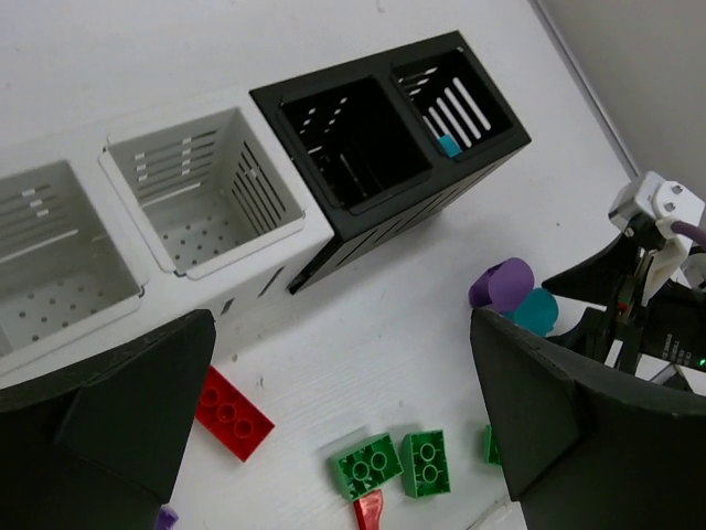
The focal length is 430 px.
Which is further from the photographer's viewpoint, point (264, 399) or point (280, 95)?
point (264, 399)

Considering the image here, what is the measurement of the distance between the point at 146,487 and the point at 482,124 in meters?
0.336

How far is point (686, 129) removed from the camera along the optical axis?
22.72 inches

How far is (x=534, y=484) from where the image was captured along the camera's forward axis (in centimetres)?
9.7

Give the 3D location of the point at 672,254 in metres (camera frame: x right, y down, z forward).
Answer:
(0.205, -0.011, 0.277)

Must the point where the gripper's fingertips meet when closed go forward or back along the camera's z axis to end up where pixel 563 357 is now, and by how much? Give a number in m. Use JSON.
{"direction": "back", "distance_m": 0.053}

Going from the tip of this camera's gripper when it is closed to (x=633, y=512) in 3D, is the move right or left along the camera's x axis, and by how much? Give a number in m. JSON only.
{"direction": "right", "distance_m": 0.049}

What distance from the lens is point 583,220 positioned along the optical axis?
1.704ft

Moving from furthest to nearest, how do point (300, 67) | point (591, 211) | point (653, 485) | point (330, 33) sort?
1. point (591, 211)
2. point (330, 33)
3. point (300, 67)
4. point (653, 485)

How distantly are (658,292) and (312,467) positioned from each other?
28.6cm

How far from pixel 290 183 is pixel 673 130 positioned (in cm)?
60.7

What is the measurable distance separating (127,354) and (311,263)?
0.635 ft

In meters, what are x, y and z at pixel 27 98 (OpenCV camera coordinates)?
(-0.253, -0.132, 0.328)

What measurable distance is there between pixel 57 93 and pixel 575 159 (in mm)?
558

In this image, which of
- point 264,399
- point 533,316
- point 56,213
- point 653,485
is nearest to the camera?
point 653,485

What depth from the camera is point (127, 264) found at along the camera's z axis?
0.651 ft

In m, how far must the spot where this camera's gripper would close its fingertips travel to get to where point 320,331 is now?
0.213

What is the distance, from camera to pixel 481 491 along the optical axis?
0.368 metres

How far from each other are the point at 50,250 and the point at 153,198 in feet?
0.235

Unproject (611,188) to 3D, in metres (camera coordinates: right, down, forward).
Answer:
(0.335, -0.109, 0.560)

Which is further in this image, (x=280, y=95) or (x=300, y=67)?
(x=300, y=67)

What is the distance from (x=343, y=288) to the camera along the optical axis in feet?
1.239

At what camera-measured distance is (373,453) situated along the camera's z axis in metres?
0.323

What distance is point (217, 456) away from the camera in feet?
0.995

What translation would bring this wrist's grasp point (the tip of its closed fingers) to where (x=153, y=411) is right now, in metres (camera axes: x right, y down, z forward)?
(-0.045, 0.019, -0.041)

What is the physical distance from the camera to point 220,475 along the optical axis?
0.301 metres
